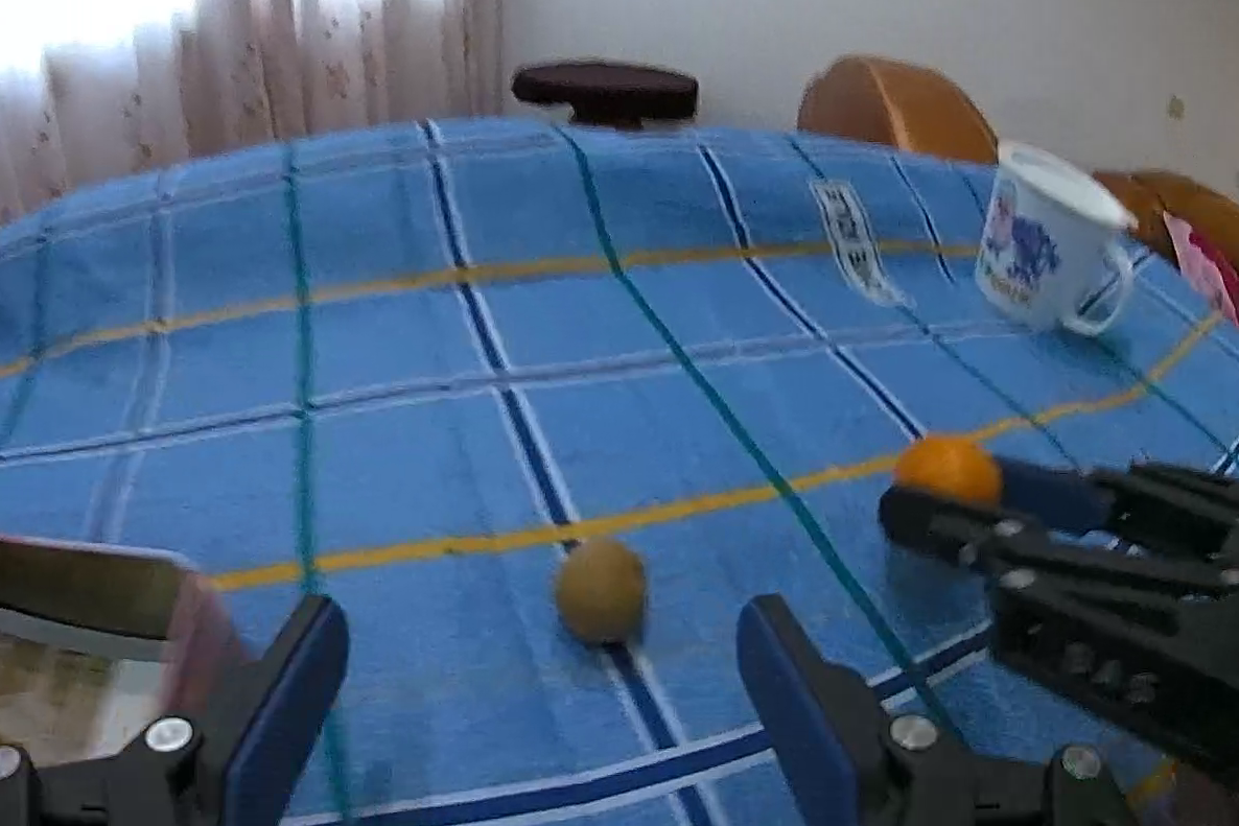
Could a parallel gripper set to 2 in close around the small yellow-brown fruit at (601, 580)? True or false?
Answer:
true
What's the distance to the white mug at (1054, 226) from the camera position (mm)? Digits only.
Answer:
264
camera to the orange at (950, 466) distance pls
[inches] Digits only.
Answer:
6
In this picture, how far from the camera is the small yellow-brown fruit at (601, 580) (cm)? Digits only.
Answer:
16
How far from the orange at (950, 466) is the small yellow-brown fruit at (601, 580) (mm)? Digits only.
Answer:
107
